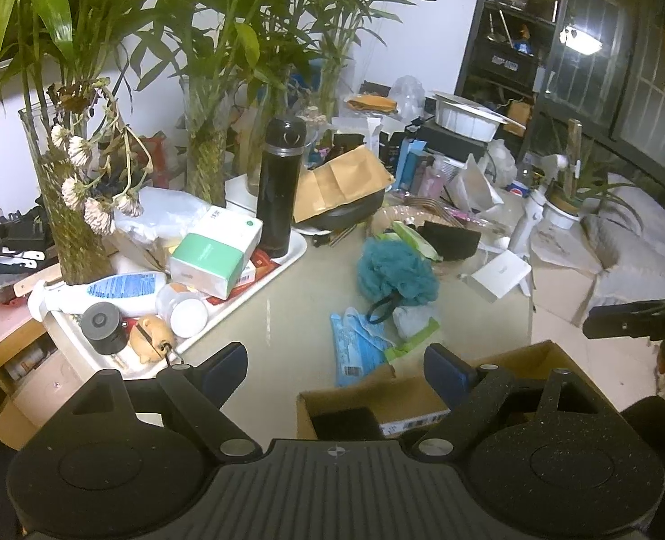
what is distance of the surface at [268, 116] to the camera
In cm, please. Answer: Close to 67.3 centimeters.
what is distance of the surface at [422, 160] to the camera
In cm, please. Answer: It's roughly 85.3 centimeters from the lens.
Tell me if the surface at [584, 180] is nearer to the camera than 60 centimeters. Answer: No.
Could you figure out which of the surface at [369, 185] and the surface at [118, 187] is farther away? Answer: The surface at [369, 185], it's more distant.
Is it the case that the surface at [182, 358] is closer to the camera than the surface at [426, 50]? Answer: Yes.
